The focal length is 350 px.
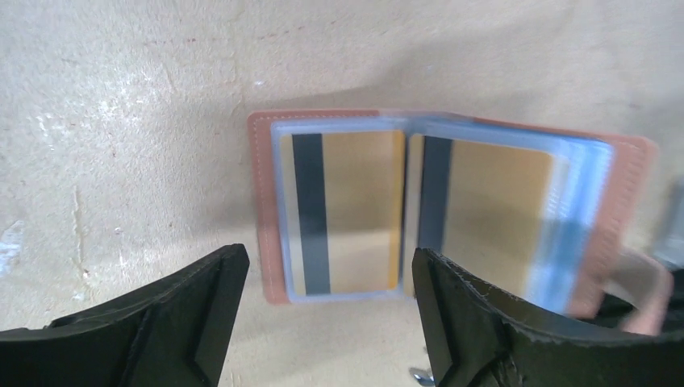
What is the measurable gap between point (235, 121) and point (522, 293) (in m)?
0.14

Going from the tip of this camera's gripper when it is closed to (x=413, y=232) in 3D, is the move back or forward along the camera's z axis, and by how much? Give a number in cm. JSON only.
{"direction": "forward", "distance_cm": 2.1}

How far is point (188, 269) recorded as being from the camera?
0.357ft

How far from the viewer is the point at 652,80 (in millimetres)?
216

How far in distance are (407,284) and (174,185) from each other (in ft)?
0.42

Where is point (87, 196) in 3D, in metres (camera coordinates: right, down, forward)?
(-0.112, 0.001, 0.149)

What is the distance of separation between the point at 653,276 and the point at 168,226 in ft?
0.64

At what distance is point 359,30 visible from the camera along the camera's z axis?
0.16m

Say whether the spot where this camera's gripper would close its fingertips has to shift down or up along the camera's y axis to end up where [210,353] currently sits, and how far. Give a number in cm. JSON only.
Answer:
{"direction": "down", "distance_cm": 2.6}

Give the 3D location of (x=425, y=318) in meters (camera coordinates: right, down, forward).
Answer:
(0.029, 0.045, 0.127)

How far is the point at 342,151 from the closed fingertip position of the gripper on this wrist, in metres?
0.04

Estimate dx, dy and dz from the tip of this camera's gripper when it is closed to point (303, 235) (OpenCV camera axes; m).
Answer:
(-0.013, -0.006, 0.016)

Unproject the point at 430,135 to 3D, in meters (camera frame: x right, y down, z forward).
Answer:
(0.035, -0.025, 0.145)

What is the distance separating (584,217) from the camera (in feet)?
0.39

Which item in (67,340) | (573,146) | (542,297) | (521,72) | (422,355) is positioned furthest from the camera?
(422,355)

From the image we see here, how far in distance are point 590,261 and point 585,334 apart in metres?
0.08

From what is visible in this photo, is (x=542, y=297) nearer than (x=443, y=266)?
No

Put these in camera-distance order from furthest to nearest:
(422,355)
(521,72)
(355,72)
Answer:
(422,355) → (521,72) → (355,72)

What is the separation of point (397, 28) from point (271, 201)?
102 mm

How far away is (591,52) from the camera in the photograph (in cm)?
19.6

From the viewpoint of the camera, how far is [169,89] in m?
0.14

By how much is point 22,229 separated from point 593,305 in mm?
237

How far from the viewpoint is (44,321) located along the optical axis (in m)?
0.16

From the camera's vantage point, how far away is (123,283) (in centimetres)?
16.6

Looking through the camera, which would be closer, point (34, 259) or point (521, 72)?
point (34, 259)

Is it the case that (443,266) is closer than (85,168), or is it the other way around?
(443,266)

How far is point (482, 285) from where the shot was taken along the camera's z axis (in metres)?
0.10
